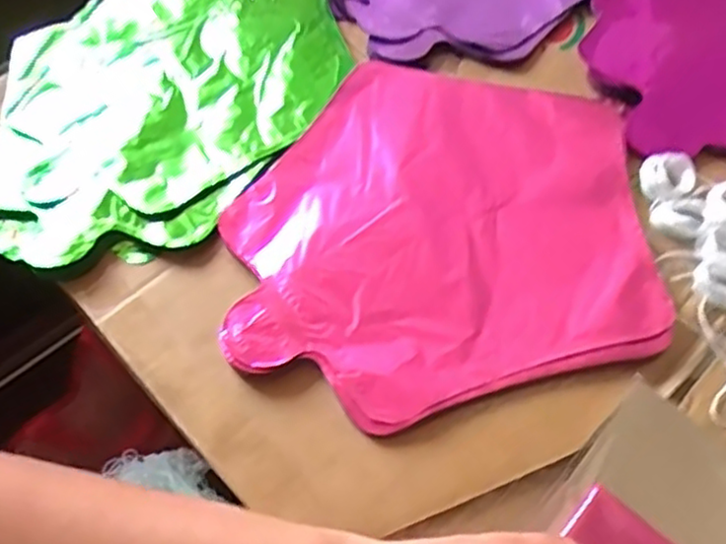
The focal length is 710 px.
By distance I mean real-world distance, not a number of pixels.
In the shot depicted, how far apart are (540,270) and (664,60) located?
19.7 centimetres

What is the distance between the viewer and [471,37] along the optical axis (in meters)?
0.500

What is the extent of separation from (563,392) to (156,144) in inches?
11.37

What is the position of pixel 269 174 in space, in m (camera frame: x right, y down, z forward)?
(-0.057, -0.060, 0.438)

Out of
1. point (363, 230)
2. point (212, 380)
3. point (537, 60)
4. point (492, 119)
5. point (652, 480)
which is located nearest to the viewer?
point (652, 480)

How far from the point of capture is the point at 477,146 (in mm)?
441

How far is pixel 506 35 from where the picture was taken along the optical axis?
1.653ft

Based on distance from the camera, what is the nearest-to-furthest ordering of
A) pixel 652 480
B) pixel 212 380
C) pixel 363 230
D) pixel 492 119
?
pixel 652 480, pixel 212 380, pixel 363 230, pixel 492 119

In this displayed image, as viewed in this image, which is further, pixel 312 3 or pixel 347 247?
pixel 312 3

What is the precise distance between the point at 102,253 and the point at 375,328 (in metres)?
0.171

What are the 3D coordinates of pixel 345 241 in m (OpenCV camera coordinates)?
(-0.010, -0.017, 0.404)

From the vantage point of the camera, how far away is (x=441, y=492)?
1.100 feet

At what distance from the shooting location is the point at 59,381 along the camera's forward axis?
2.607 feet

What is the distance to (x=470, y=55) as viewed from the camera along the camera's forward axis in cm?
50.0

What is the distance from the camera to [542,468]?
33.7 centimetres

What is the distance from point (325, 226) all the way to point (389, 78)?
13.1 centimetres

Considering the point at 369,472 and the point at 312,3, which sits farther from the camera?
the point at 312,3

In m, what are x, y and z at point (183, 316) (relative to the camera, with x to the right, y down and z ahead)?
(-0.099, 0.025, 0.394)

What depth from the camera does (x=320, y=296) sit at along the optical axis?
38.4 centimetres

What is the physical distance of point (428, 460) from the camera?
0.343 m

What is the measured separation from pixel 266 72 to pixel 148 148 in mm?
102

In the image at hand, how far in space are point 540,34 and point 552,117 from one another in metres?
0.094
